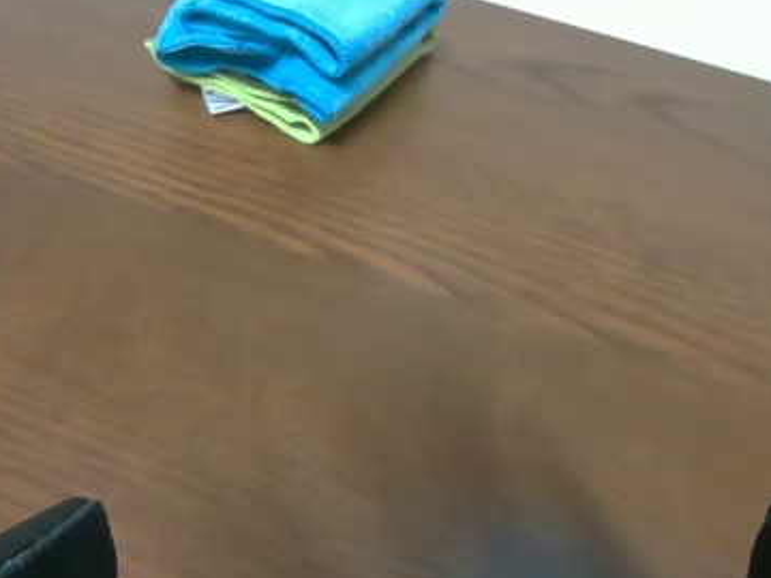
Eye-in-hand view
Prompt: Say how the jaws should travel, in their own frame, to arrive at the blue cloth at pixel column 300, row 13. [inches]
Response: 2.5 inches left; 1.8 inches up; 11.9 inches forward

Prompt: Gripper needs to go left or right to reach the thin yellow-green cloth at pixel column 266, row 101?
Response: left

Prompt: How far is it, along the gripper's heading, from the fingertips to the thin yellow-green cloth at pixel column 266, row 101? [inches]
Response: 12.5 inches

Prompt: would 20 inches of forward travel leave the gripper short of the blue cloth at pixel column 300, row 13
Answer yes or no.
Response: no

